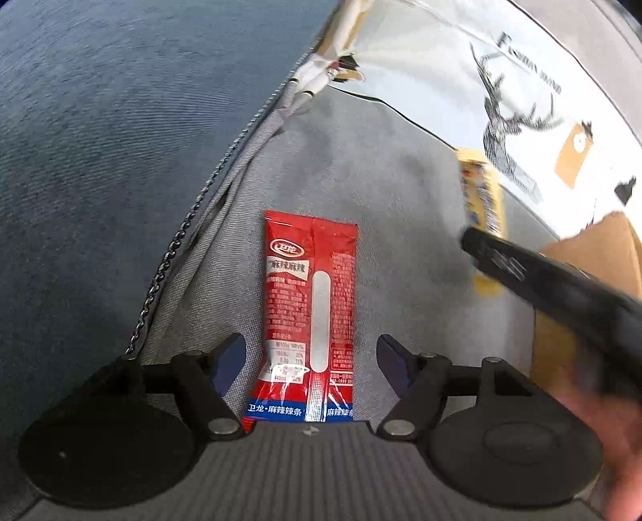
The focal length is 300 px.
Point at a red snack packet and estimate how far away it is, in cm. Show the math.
Location: (309, 304)
Opposite edges: (263, 317), (353, 326)
Apparent size = √((353 − 263)² + (326 − 317)²) = 90 px
True size ≈ 5.5 cm
Depth = focal length × true size ÷ apparent size = 300 × 5.5 ÷ 90 = 18.3 cm
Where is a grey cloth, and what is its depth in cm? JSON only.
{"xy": [381, 180], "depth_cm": 23.6}
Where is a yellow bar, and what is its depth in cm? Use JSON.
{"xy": [481, 200], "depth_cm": 18.9}
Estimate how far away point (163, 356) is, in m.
0.14
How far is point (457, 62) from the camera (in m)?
0.30
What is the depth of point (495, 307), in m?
0.23
